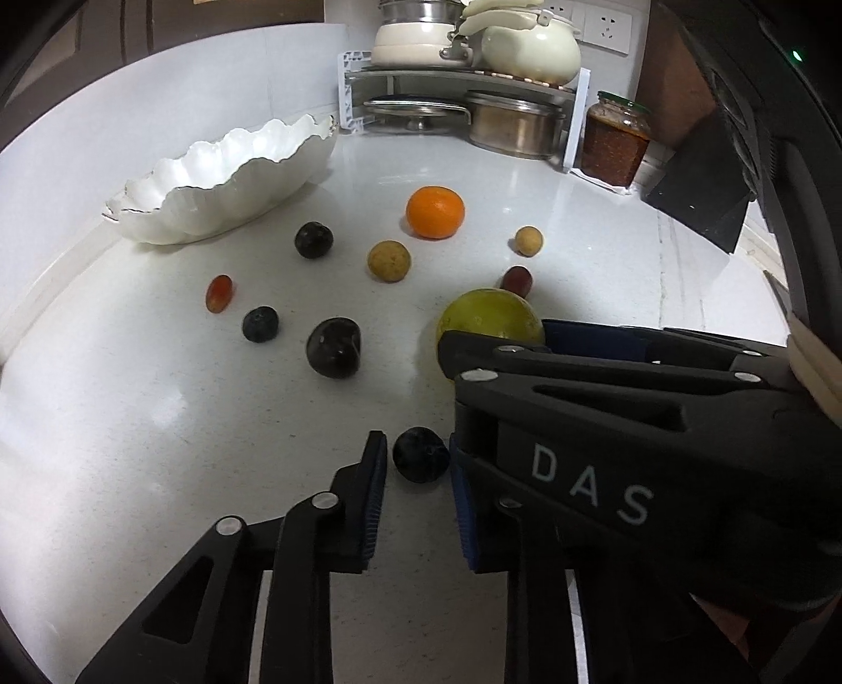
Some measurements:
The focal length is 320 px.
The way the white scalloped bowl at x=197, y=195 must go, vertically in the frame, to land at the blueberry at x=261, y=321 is down.
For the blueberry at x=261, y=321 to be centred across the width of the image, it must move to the right.
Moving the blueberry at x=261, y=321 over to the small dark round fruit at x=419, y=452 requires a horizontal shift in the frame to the right.
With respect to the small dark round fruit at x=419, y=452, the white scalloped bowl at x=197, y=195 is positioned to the left in the frame.
